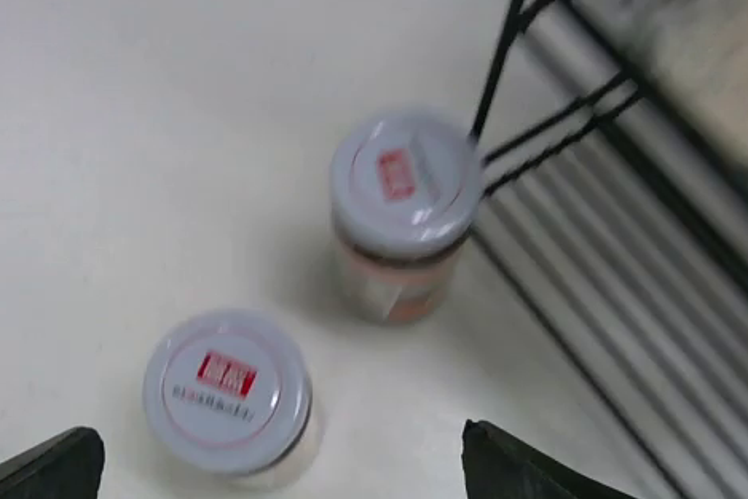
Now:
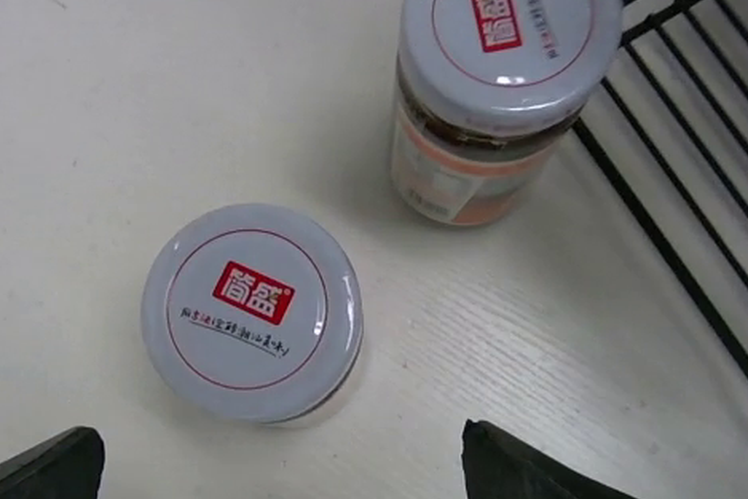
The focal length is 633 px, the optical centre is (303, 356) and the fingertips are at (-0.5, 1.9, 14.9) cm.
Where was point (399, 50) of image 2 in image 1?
[330, 199]
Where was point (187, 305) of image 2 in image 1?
[177, 384]
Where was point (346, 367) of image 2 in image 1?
[298, 428]
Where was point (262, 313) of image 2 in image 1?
[233, 389]
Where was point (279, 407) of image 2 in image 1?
[248, 460]
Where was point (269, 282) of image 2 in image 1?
[238, 365]
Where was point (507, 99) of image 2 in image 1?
[409, 230]
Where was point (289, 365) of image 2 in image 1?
[254, 428]
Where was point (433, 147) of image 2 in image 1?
[361, 264]
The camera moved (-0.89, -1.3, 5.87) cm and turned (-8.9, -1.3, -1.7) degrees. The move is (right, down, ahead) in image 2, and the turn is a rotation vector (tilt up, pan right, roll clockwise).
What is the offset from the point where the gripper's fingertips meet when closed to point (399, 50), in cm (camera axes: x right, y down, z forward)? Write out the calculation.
Match in image 1: (330, 199)
Lens distortion: small
Without the rotation = (330, 199) rotated by (8.9, 1.3, 1.7) degrees = (353, 90)
Parallax in x = 353 − 399 = -46 px
Pixels from centre = 353 − 303 = 50 px
Depth = (focal length × move right − pixels from centre × move ahead) / parallax = (633 × (-0.89) − 50 × 5.87) / (-46) = (-563.37 − 293.5) / (-46) = -856.87 / (-46) = 18.6 cm
Right of the camera = (x − centre x) × depth / focal length = (399 − 303) × 18.6 / 633 = 2.8 cm
Down from the camera = (y − centre y) × depth / focal length = (50 − 356) × 18.6 / 633 = -9.0 cm
Offset = (right, down, depth) − fingertips = (2.8, -9.0, 18.6) − (-0.5, 1.9, 14.9) = (3.3, -10.9, 3.7) cm
Would closing now pinch that exact spot? no
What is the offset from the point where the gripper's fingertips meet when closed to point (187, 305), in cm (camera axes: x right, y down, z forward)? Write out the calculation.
Match in image 1: (177, 384)
Lens distortion: small
Without the rotation = (177, 384) rotated by (8.9, 1.3, 1.7) degrees = (192, 282)
Parallax in y = 282 − 305 = -23 px
Pixels from centre = 282 − 356 = -74 px
Depth = (focal length × move down − pixels from centre × move ahead) / parallax = (633 × (-1.3) − (-74) × 5.87) / (-23) = (-822.9 − (-434.38)) / (-23) = -388.52 / (-23) = 16.9 cm
Right of the camera = (x − centre x) × depth / focal length = (187 − 303) × 16.9 / 633 = -3.1 cm
Down from the camera = (y − centre y) × depth / focal length = (305 − 356) × 16.9 / 633 = -1.4 cm
Offset = (right, down, depth) − fingertips = (-3.1, -1.4, 16.9) − (-0.5, 1.9, 14.9) = (-2.6, -3.3, 2.0) cm
Would closing now pinch that exact spot? no
